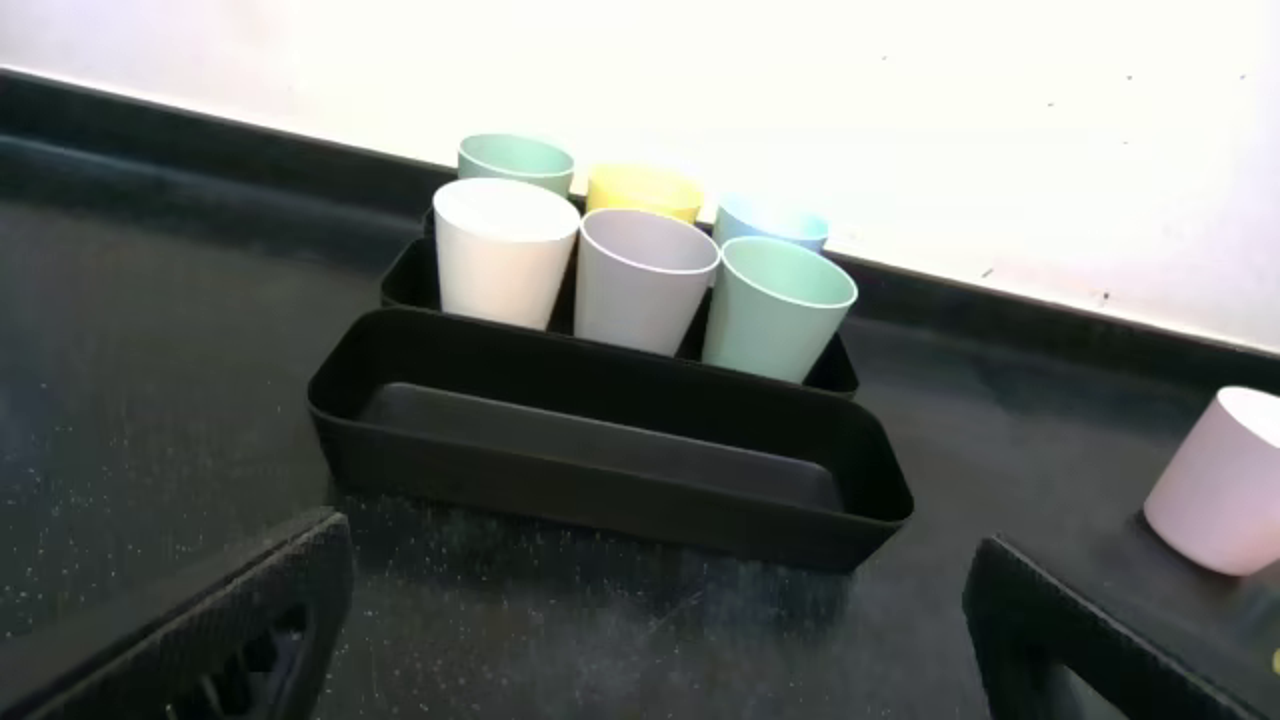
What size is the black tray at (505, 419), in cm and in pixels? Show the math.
Physical size ≈ 26.7 cm
Edges: (311, 386), (908, 490)
Size in pixels = √((908 - 311)² + (490 - 386)²) = 606 px
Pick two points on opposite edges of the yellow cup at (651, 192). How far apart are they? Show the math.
Physical size ≈ 7.5 cm
Edges: (588, 185), (701, 198)
Size in pixels = √((701 - 588)² + (198 - 185)²) = 114 px
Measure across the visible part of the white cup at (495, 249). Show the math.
Physical size ≈ 6.6 cm
Edges: (436, 238), (564, 262)
Size in pixels = √((564 - 436)² + (262 - 238)²) = 130 px
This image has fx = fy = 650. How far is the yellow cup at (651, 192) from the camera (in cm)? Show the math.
Distance = focal length · physical size / size in pixels = 650 · 7.5 / 114 = 42.8 cm
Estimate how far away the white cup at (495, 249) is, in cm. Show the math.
Distance = focal length · physical size / size in pixels = 650 · 6.6 / 130 = 33.0 cm
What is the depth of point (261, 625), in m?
0.08
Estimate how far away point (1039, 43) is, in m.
0.42
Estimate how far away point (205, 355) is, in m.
0.33
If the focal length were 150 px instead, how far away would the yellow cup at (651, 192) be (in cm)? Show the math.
Distance = focal length · physical size / size in pixels = 150 · 7.5 / 114 = 9.9 cm
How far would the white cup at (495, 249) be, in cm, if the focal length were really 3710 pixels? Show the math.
Distance = focal length · physical size / size in pixels = 3710 · 6.6 / 130 = 188.4 cm
